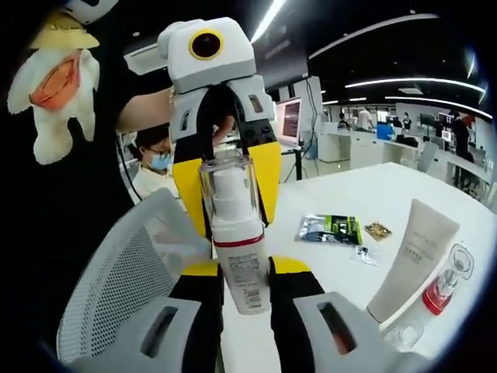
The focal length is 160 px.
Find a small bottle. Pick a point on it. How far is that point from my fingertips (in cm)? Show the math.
Where the fingertips would meet: at (259, 253), depth ≈ 12.8 cm
Small bottle: at (230, 193), depth ≈ 7.6 cm
Ahead = object depth - fingertip depth = 7.6 - 12.8 = -5.2 cm
Right of the fingertips ≈ -1.9 cm
Down from the fingertips ≈ -5.2 cm
Total distance = √(ahead² + right² + down²) = √((-5.2)² + (-1.9)² + (-5.2)²) = 7.6 cm
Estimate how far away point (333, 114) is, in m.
4.554
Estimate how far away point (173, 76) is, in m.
0.111
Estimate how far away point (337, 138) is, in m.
3.216
